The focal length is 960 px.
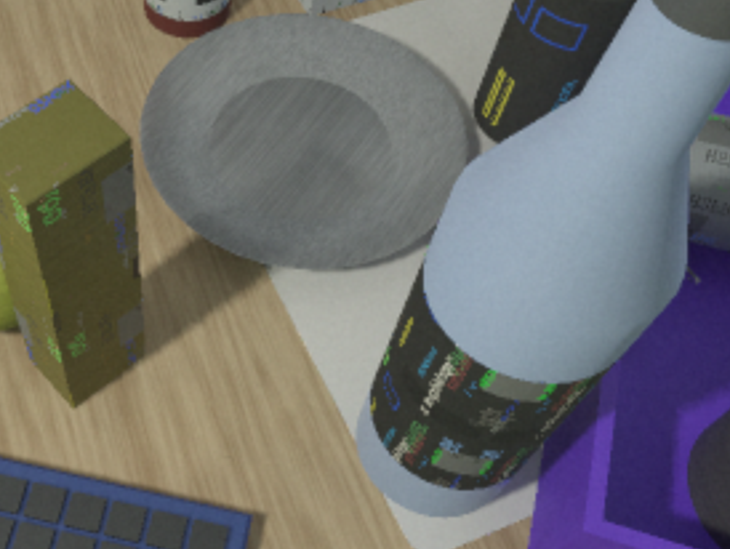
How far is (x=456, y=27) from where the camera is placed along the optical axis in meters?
0.636

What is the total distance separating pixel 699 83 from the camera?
0.249m

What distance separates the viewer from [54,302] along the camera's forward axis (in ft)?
1.216

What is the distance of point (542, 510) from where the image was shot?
45.9cm

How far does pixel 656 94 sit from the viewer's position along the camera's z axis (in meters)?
0.254

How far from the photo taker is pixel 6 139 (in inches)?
12.74

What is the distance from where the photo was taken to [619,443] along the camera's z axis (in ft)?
1.630
